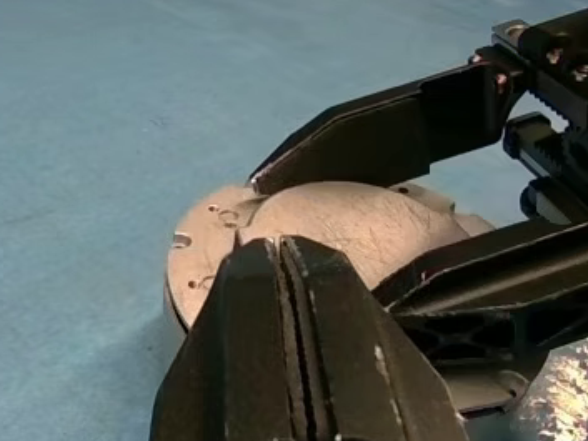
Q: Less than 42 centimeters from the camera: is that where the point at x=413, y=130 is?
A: yes
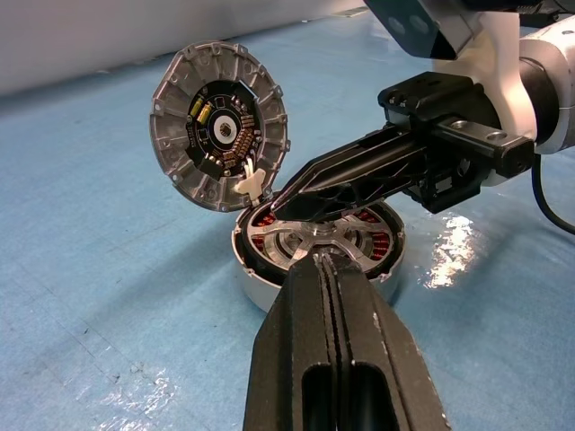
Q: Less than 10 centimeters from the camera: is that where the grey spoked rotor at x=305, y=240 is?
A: no
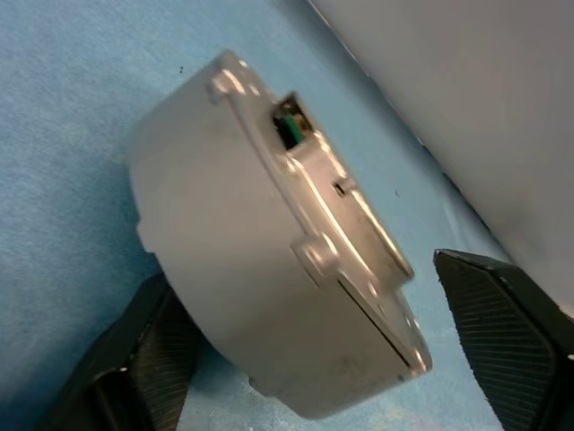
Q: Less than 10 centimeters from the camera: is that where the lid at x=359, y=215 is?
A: yes
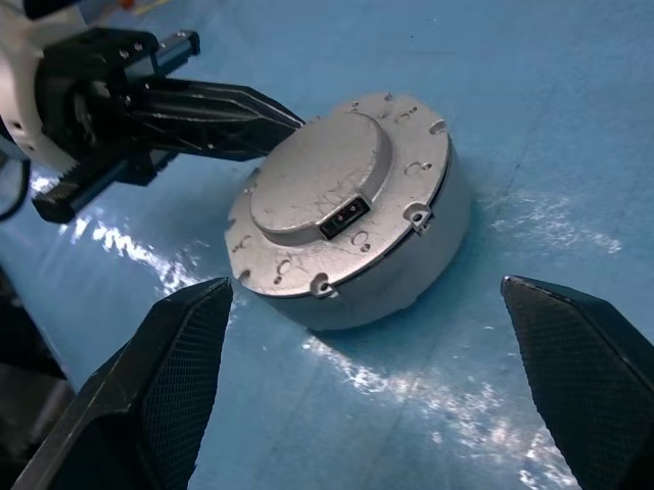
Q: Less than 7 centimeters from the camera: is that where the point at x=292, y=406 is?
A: no
